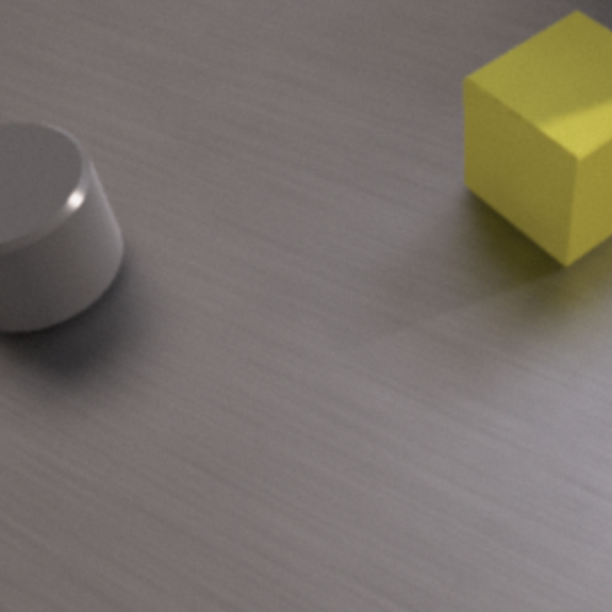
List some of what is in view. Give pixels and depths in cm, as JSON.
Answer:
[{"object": "cylinder", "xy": [17, 226], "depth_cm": 19.1}, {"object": "block", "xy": [574, 135], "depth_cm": 18.0}]

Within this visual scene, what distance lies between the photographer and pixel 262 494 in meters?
0.180

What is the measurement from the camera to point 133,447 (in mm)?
189

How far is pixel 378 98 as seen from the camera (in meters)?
0.237

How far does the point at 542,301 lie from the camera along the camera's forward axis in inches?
7.73

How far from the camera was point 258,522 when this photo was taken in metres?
0.177
